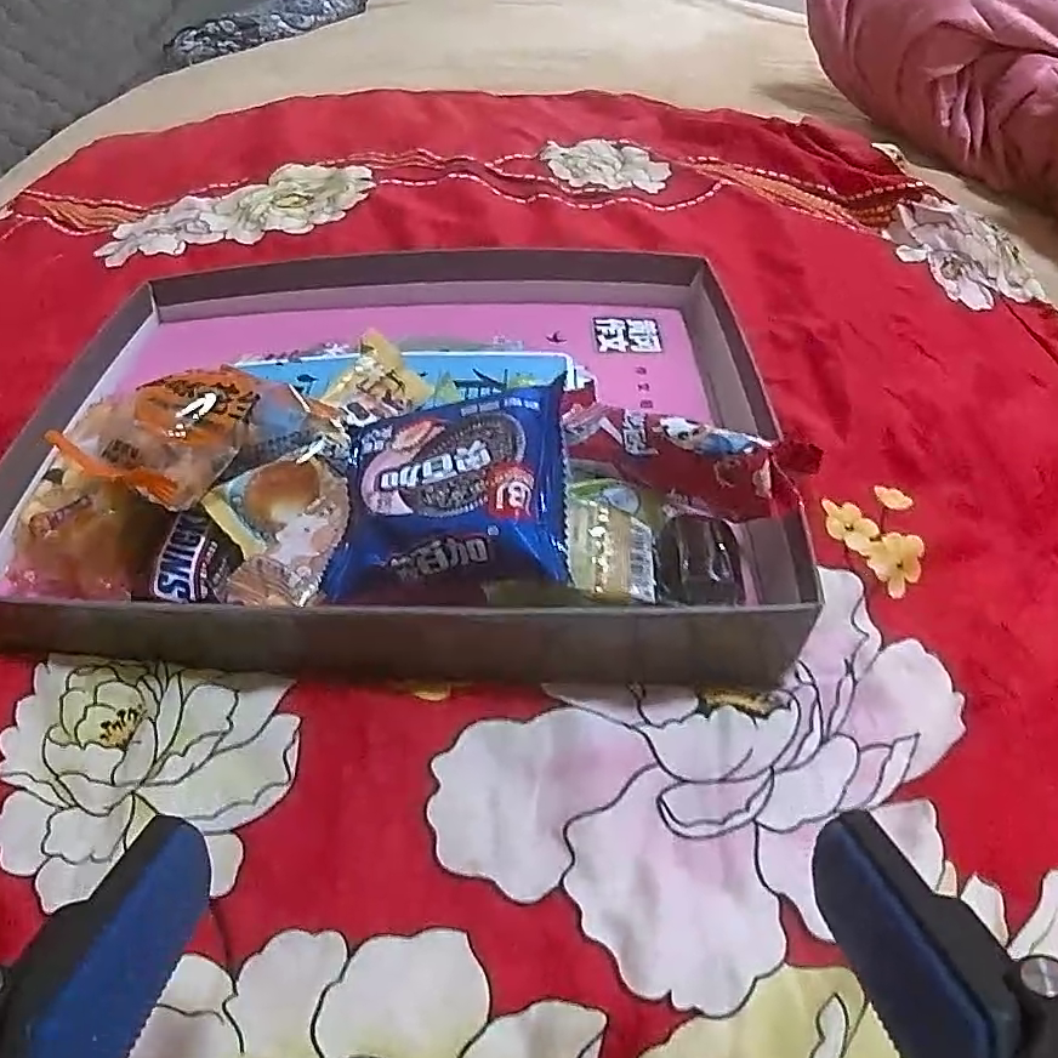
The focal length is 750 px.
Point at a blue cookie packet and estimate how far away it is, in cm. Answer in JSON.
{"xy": [453, 489], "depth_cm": 21.1}
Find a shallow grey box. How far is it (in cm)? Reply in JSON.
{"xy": [750, 642], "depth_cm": 20.9}
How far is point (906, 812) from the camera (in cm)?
18.7
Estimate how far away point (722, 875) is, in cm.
18.3
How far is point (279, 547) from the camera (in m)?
0.23
